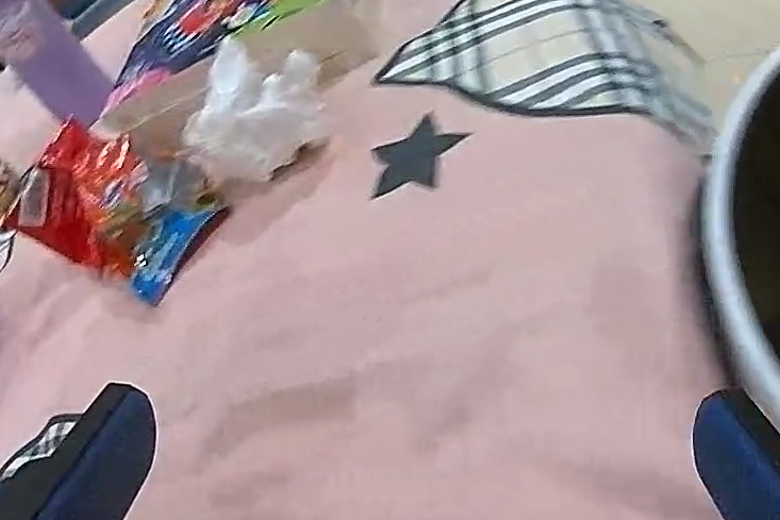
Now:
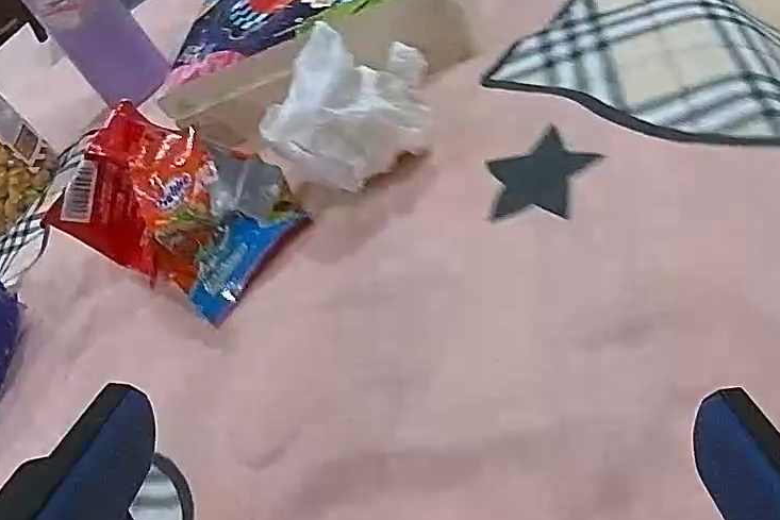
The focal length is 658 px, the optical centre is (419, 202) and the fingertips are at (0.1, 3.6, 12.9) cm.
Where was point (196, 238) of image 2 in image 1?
[133, 231]
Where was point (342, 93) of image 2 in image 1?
[246, 97]
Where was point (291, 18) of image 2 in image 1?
[213, 37]
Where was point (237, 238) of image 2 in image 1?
[169, 229]
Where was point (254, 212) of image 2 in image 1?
[182, 205]
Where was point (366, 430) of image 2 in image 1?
[274, 388]
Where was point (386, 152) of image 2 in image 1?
[288, 145]
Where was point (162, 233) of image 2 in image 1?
[103, 229]
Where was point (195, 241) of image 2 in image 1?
[133, 234]
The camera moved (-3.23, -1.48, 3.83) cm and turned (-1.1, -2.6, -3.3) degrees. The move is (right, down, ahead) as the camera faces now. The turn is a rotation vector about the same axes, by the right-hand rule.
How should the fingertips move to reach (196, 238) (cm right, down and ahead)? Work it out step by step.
Match in image 1: (133, 231)
Lens distortion: large, but it mostly cancels out here
With the camera's turn undone = (133, 231) rotated by (1.1, 2.6, 3.3) degrees = (167, 203)
Shift in y = 203 − 238 = -35 px
Pixels from centre = 203 − 202 = 1 px
Depth = (focal length × move down − pixels from centre × move ahead) ÷ shift = (658 × (-1.48) − 1 × 3.83) ÷ (-35) = (-973.84 − 3.83) ÷ (-35) = -977.67 ÷ (-35) = 27.9 cm
Right of the camera ≈ -9.9 cm
Down from the camera ≈ 1.6 cm
From the fingertips = (right, down, depth) − fingertips = (-9.9, 1.6, 27.9) − (0.1, 3.6, 12.9) = (-10.0, -2.0, 15.0) cm
Between the fingers? no
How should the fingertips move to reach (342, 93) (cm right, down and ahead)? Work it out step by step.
Match in image 1: (246, 97)
Lens distortion: too large to triangulate
Depth ≈ 25.1 cm
Right of the camera = (x − centre x) × depth ÷ focal length = (342 − 419) × 25.1 ÷ 658 = -2.9 cm
Down from the camera = (y − centre y) × depth ÷ focal length = (93 − 202) × 25.1 ÷ 658 = -4.2 cm
From the fingertips = (right, down, depth) − fingertips = (-2.9, -4.2, 25.1) − (0.1, 3.6, 12.9) = (-3.0, -7.8, 12.2) cm
Between the fingers? no
